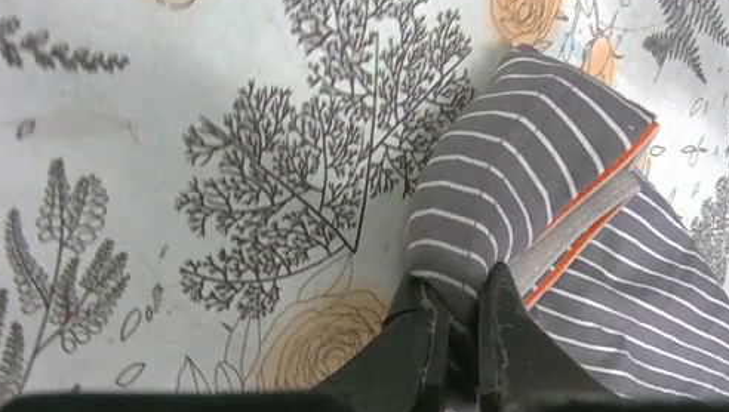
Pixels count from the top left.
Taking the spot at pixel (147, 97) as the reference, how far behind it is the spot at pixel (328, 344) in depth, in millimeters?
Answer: 37mm.
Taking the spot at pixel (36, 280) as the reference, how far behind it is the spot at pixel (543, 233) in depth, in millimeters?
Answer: 30mm.
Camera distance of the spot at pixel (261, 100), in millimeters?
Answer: 130mm.
